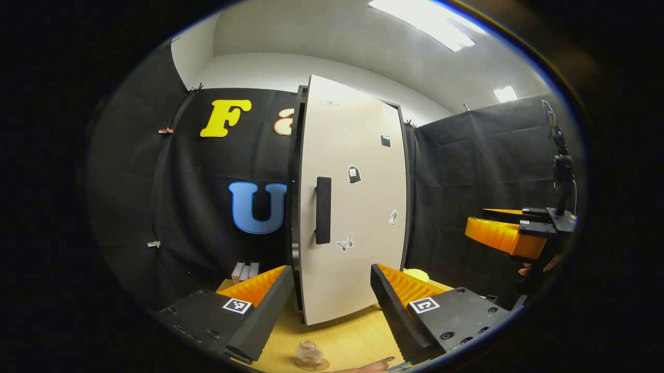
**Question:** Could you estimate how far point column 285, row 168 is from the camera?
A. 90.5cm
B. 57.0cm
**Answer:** A

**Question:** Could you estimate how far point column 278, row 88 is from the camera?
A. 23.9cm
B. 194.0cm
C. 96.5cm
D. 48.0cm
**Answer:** C

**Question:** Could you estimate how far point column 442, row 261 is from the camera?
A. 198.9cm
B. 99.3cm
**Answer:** B

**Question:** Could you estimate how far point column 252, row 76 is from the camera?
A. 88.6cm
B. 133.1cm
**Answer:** A

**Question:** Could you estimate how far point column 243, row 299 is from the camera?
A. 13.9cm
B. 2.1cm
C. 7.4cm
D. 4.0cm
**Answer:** C

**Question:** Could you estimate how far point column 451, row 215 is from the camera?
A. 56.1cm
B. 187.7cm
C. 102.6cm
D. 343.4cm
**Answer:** C

